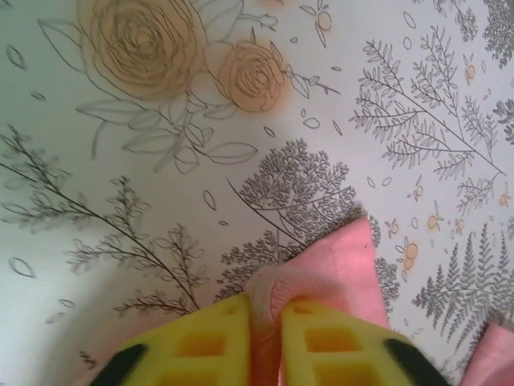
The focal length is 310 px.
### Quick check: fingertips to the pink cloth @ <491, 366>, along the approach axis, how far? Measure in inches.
Approximately 4.3 in

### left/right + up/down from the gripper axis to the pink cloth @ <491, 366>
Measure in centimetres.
Right: 19.9 cm; down: 18.0 cm

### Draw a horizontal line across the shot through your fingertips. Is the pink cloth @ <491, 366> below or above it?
Below

